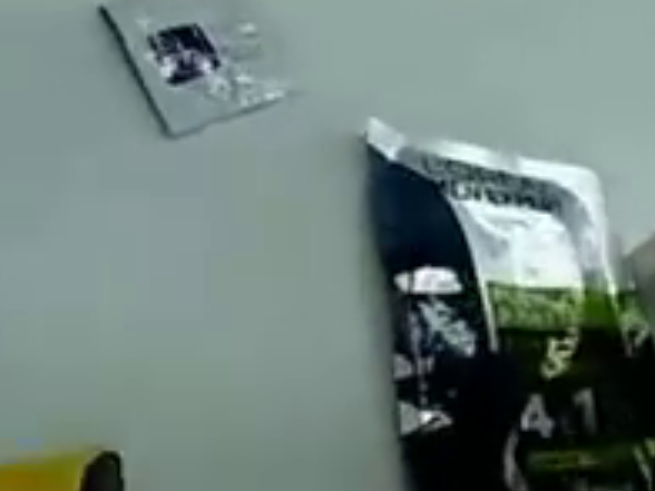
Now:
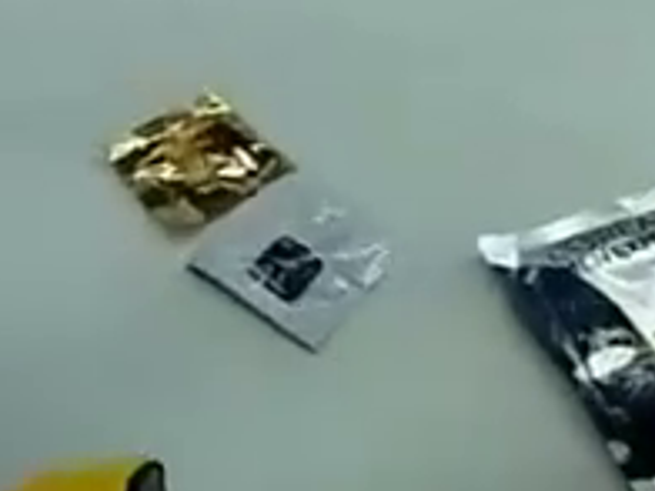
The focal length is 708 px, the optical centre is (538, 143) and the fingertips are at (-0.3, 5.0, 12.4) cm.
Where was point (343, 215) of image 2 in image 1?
[261, 37]
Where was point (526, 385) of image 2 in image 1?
[346, 267]
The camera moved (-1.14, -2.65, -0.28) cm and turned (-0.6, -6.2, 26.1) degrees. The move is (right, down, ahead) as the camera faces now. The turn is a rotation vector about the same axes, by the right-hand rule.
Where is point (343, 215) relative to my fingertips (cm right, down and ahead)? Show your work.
Same point in image 1: (261, 37)
Lens distortion: large, but it has little effect on this depth
With the camera's turn undone = (261, 37) rotated by (0.6, 6.2, -26.1) degrees = (325, 145)
Parallax in y = 145 − 215 = -70 px
Pixels from centre = 145 − 143 = 2 px
Depth = (focal length × move down − pixels from centre × move ahead) ÷ parallax = (708 × (-2.65) − 2 × (-0.28)) ÷ (-70) = (-1876.2 − (-0.56)) ÷ (-70) = -1875.64 ÷ (-70) = 26.8 cm
Right of the camera ≈ -7.6 cm
Down from the camera ≈ 2.8 cm
Offset = (right, down, depth) − fingertips = (-7.6, 2.8, 26.8) − (-0.3, 5.0, 12.4) = (-7.3, -2.2, 14.4) cm
Would closing now pinch that exact spot? no
